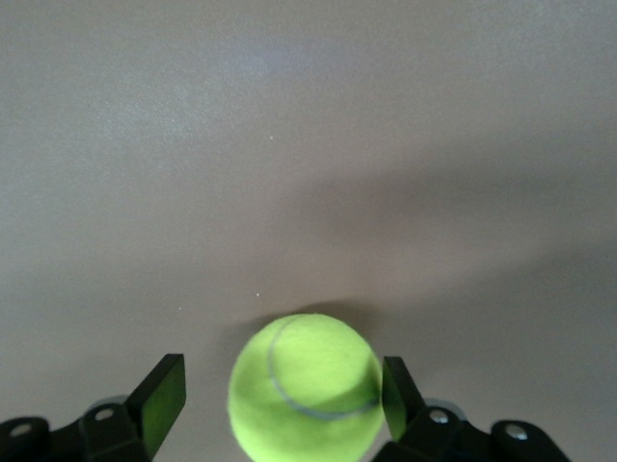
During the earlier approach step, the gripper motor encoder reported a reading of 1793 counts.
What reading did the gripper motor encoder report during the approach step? 1793 counts
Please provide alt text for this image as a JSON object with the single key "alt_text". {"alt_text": "A bright tennis ball between two black gripper fingers on a plain grey surface"}
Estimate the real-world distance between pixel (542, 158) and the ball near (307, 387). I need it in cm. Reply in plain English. A string stretched from pixel (542, 158) to the ball near (307, 387) would measure 13.4 cm.
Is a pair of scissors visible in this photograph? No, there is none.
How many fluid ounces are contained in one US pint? One US pint contains 16 US fluid ounces.
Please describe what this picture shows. A yellow-green tennis ball rests on a plain greyish surface between the two black fingers of a gripper.
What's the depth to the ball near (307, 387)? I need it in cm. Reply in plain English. The ball near (307, 387) lies at roughly 13.3 cm from the camera.
